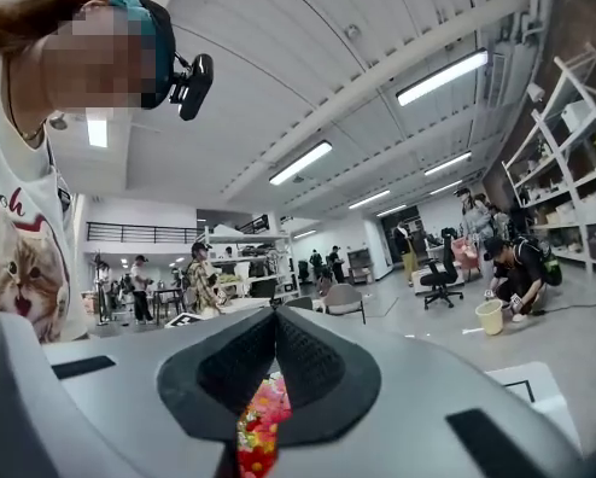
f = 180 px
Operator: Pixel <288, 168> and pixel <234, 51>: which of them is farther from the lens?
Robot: pixel <288, 168>
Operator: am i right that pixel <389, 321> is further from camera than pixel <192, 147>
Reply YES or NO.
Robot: YES
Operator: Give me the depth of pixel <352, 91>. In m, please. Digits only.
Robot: 1.7
